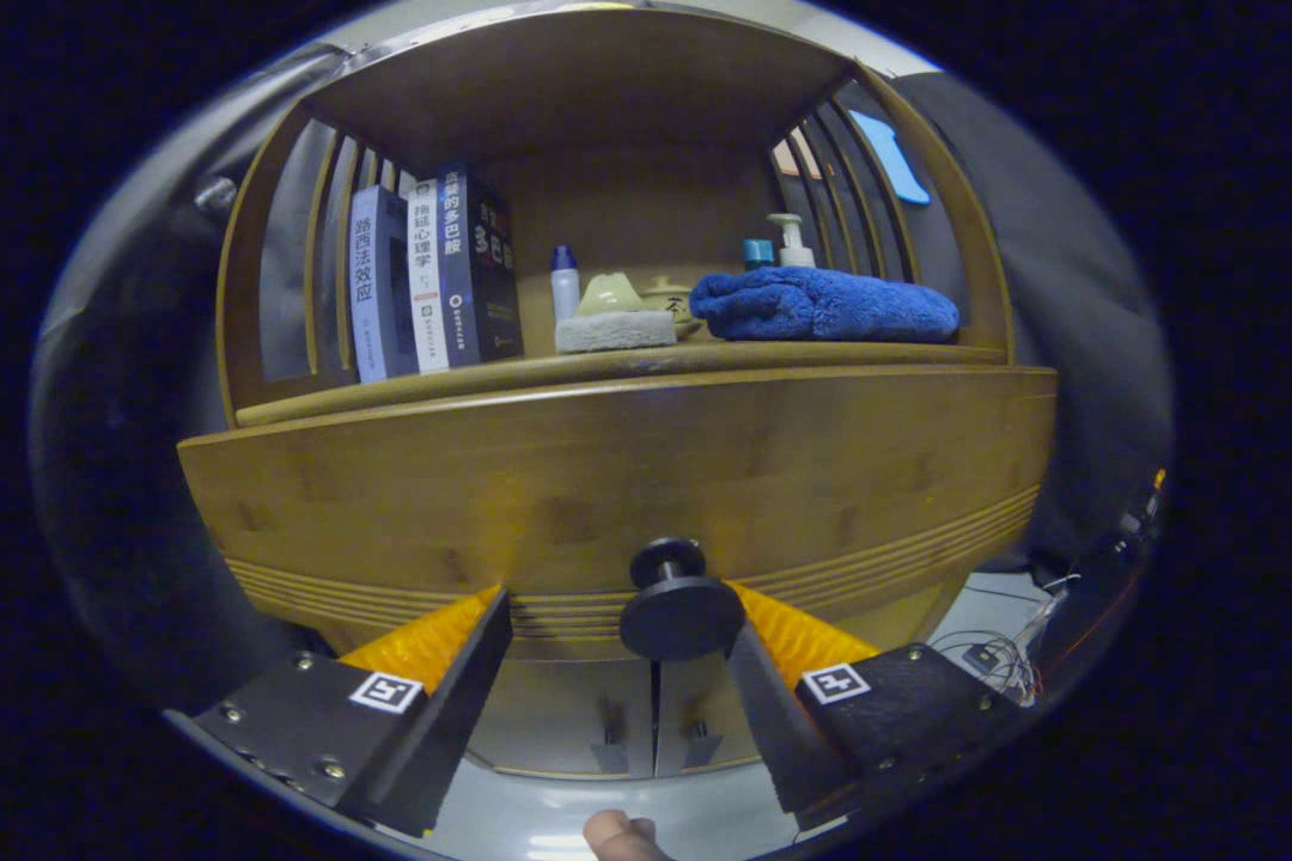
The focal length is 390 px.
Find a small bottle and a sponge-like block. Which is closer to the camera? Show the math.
Small bottle: pixel (567, 276), depth ≈ 38.5 cm
Sponge-like block: pixel (615, 330), depth ≈ 20.5 cm
Comparison: 20.5 < 38.5
Closer: sponge-like block
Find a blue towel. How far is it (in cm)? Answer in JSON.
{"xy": [779, 303], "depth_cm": 19.9}
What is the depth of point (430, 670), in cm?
8.4
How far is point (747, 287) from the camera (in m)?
0.235
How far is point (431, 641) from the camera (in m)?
0.099
